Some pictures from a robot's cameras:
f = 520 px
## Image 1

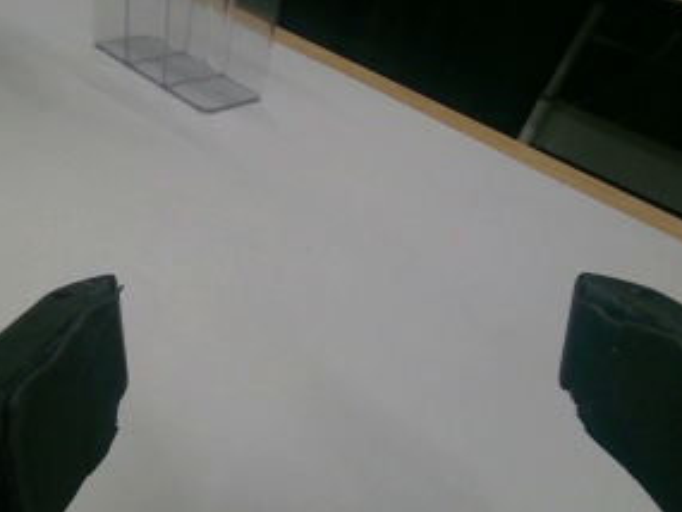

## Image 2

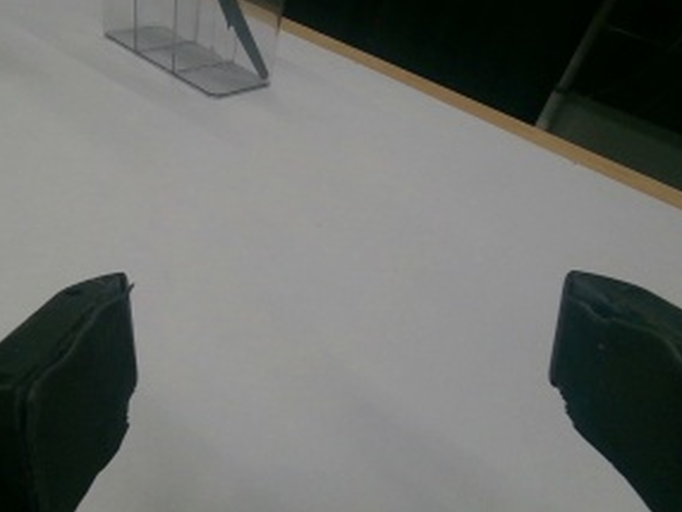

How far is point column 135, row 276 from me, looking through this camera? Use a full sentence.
Seen from the camera, point column 135, row 276 lies at a depth of 20.1 centimetres.

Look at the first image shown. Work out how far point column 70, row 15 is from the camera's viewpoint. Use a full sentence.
As far as I can tell, point column 70, row 15 is 41.1 centimetres from the camera.

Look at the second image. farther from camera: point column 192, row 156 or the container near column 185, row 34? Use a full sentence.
When point column 192, row 156 and the container near column 185, row 34 are compared by camera distance, the farther is the container near column 185, row 34.

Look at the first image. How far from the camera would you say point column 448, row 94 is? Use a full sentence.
From where the picture was taken, point column 448, row 94 is about 168.3 centimetres away.

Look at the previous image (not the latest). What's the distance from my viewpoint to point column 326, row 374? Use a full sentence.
In camera coordinates, point column 326, row 374 has a depth of 20.2 centimetres.

